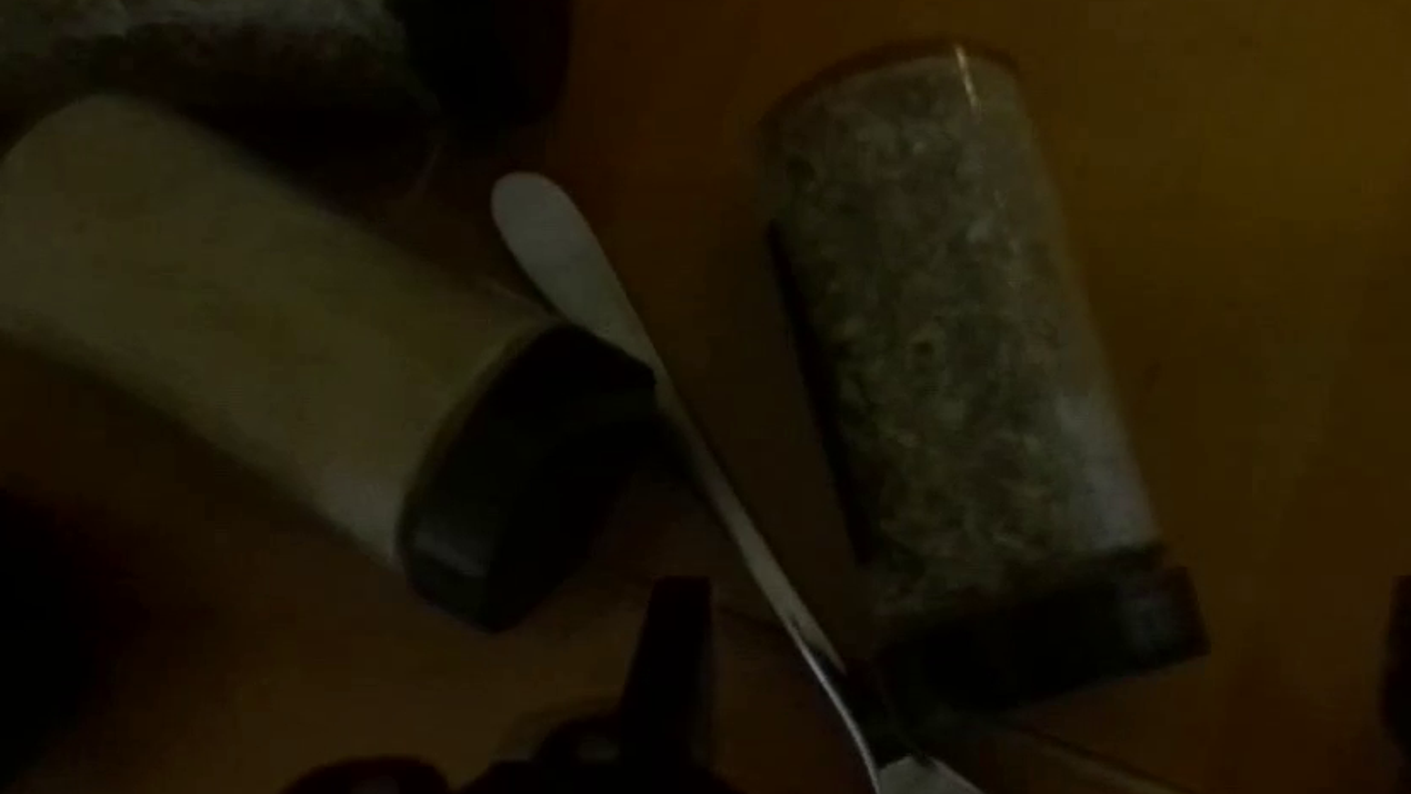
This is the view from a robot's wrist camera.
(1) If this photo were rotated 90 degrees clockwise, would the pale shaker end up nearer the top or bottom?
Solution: top
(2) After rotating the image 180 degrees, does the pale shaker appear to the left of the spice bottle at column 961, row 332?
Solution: no
